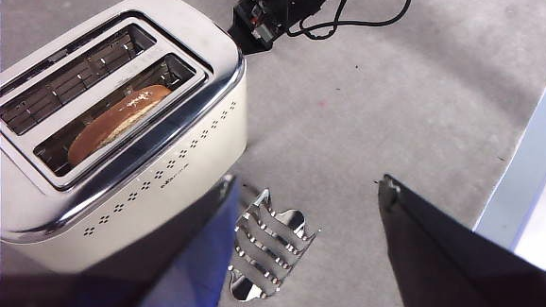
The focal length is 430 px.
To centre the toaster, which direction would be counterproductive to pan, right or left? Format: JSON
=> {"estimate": "right"}
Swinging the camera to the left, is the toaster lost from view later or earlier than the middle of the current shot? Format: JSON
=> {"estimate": "later"}
